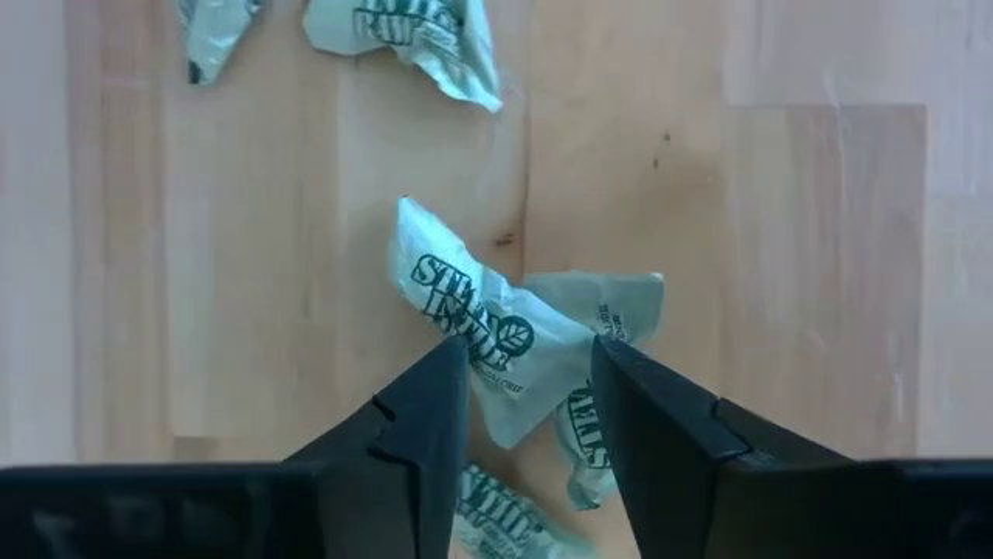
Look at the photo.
[request] Is the stray packet seen at column 436, row 30 more than 3 cm out of line with the gripper's direction of pointing?
[reply] Yes.
[request] Up or down: where is the crinkled packet seen at column 529, row 343 in the image relative to the stray packet seen at column 436, row 30?
[reply] Down.
